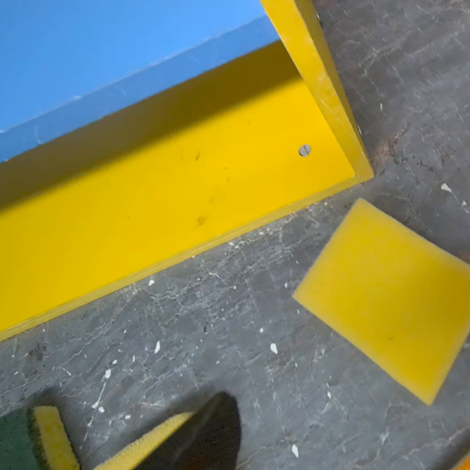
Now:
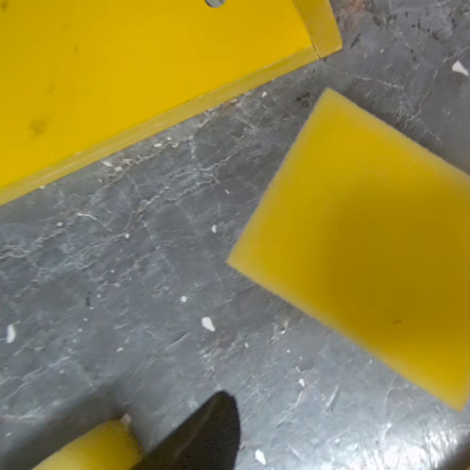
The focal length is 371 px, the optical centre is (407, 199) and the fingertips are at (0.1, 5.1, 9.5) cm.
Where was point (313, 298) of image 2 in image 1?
[340, 320]
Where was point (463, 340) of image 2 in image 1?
[431, 351]
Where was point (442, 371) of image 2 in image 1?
[417, 372]
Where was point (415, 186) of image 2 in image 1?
[407, 255]
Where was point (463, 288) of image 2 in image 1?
[434, 320]
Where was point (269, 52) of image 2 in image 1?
[330, 179]
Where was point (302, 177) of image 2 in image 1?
[341, 247]
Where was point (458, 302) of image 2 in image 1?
[431, 330]
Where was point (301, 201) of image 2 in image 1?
[339, 261]
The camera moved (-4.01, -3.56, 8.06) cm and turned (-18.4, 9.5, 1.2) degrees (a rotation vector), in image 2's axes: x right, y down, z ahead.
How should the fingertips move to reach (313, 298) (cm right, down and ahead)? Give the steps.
Match in image 1: (340, 320)
Lens distortion: small
Corrected for the turn = (340, 320) rotated by (18.4, -9.5, -1.2) degrees = (280, 201)
Disparity in y = 201 − 298 = -97 px
Pixels from centre = 201 − 199 = 2 px
Depth = (focal length × move down − pixels from centre × move ahead) / disparity = (371 × (-3.56) − 2 × 8.06) / (-97) = (-1320.76 − 16.12) / (-97) = -1336.88 / (-97) = 13.8 cm
Right of the camera ≈ -3.5 cm
Down from the camera ≈ 3.5 cm
From the fingertips = (right, down, depth) − fingertips = (-3.5, 3.5, 13.8) − (0.1, 5.1, 9.5) = (-3.6, -1.6, 4.3) cm
Between the fingers? no
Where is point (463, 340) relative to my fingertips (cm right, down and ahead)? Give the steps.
Match in image 1: (431, 351)
Lens distortion: small
Corrected for the turn = (431, 351) rotated by (18.4, -9.5, -1.2) degrees = (371, 224)
Disparity in y = 224 − 340 = -116 px
Pixels from centre = 224 − 199 = 25 px
Depth = (focal length × move down − pixels from centre × move ahead) / disparity = (371 × (-3.56) − 25 × 8.06) / (-116) = (-1320.76 − 201.5) / (-116) = -1522.26 / (-116) = 13.1 cm
Right of the camera ≈ 2.0 cm
Down from the camera ≈ 4.7 cm
From the fingertips = (right, down, depth) − fingertips = (2.0, 4.7, 13.1) − (0.1, 5.1, 9.5) = (1.9, -0.4, 3.6) cm
Between the fingers? no
